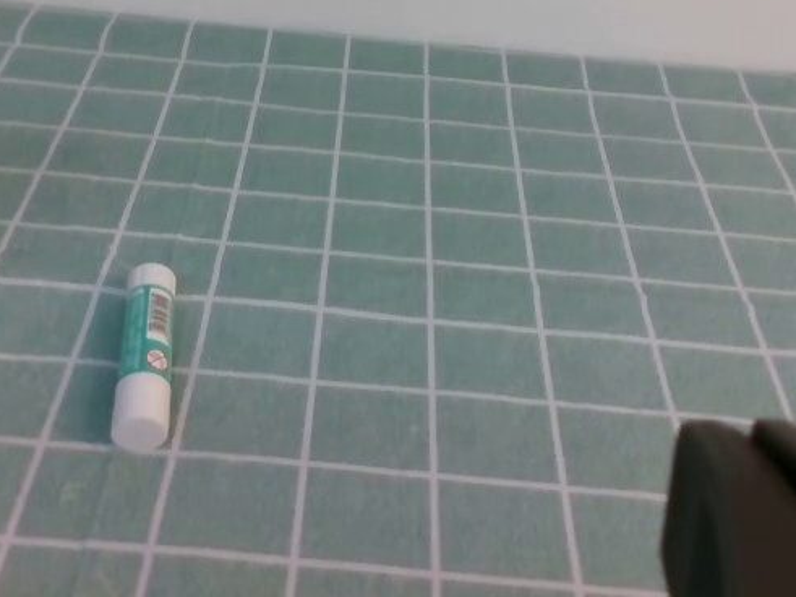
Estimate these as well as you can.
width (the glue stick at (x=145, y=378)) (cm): 1.8
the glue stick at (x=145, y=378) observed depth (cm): 36.4
